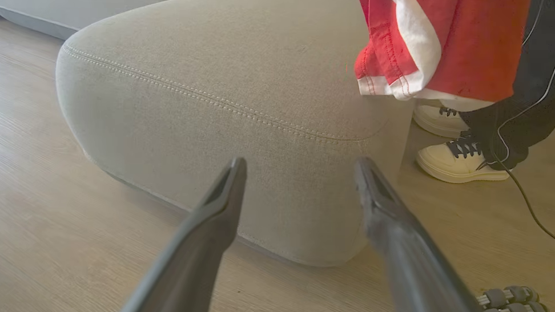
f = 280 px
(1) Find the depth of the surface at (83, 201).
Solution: 64.9 centimeters
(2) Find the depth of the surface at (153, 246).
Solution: 58.1 centimeters
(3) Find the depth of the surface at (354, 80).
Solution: 36.6 centimeters
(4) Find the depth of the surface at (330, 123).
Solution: 32.4 centimeters
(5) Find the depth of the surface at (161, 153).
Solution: 43.0 centimeters
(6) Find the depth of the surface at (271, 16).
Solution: 48.5 centimeters
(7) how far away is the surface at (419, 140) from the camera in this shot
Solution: 89.0 centimeters
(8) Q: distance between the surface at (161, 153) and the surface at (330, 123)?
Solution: 25.6 centimeters
